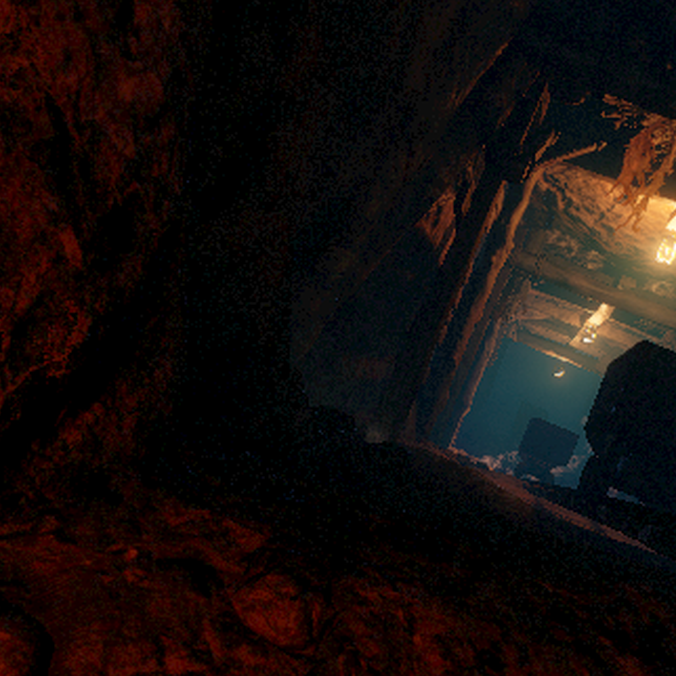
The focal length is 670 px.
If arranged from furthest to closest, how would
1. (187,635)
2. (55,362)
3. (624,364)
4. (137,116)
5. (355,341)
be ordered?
(355,341)
(624,364)
(137,116)
(55,362)
(187,635)

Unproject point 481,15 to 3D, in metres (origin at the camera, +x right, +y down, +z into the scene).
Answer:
(1.08, -2.37, 4.84)

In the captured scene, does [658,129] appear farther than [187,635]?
Yes

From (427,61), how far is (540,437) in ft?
35.8

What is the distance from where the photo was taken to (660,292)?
479 inches

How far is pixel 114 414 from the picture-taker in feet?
4.99

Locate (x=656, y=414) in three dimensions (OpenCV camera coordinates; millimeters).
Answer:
(2662, 637, 5293)

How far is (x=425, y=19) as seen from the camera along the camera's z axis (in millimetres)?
4218

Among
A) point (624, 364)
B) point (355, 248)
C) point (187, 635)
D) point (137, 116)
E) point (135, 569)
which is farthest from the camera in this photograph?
point (624, 364)

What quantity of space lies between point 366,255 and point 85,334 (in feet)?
13.6

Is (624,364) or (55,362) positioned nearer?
(55,362)

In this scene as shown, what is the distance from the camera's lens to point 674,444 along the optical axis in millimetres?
5206

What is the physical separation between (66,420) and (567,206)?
9.99m

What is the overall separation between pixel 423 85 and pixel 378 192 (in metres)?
0.81

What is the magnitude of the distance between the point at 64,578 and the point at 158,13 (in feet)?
3.76

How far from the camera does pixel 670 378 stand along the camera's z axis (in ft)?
17.5

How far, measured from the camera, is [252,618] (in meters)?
1.18

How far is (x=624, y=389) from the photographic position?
5.37 metres

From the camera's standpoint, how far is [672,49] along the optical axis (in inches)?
231

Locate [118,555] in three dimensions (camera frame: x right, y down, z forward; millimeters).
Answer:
(-403, 409, 1335)

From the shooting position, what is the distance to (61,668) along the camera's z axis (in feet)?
3.78

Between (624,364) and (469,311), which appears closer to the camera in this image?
(624,364)

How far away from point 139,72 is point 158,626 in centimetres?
110
